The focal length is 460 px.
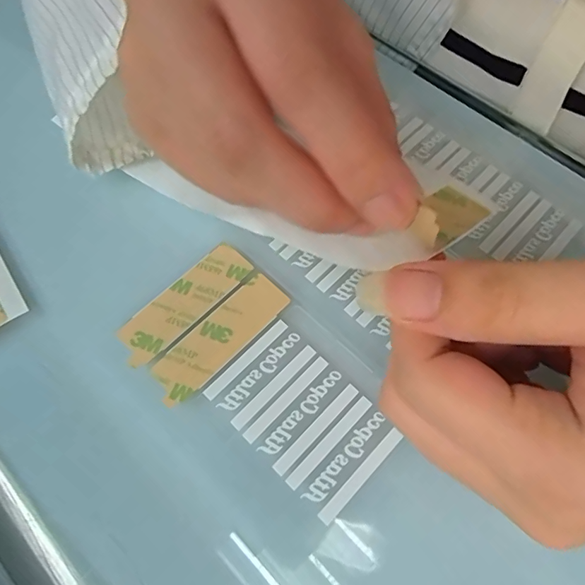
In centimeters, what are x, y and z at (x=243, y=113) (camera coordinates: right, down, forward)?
(-1.1, -4.1, 10.5)

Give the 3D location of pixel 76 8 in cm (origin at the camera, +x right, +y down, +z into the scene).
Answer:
(-8.7, -11.4, 18.4)

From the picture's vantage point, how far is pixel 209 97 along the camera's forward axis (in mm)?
105

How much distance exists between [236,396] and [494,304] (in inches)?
4.03

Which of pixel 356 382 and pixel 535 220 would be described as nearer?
pixel 356 382

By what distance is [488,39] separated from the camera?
21.2 cm

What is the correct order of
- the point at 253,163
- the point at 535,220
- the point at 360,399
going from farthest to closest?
the point at 535,220
the point at 360,399
the point at 253,163

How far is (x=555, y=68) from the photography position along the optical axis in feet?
0.66

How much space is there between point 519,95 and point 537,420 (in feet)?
0.59

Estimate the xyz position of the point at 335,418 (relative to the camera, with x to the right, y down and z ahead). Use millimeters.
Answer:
(16, 46, 169)

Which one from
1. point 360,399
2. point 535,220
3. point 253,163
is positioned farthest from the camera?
point 535,220

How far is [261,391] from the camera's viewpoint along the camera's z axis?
0.569 ft

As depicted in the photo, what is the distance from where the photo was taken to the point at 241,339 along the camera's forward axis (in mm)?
183

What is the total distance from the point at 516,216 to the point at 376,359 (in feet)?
0.31

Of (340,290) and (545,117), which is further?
(545,117)

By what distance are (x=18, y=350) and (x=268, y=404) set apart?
0.11 m

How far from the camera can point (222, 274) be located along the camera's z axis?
195mm

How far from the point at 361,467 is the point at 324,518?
0.02m

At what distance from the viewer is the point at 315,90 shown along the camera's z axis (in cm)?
10.1

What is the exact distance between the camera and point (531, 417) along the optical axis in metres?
0.10

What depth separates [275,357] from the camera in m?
0.18

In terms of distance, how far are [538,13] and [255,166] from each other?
173mm

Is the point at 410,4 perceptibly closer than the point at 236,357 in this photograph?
No
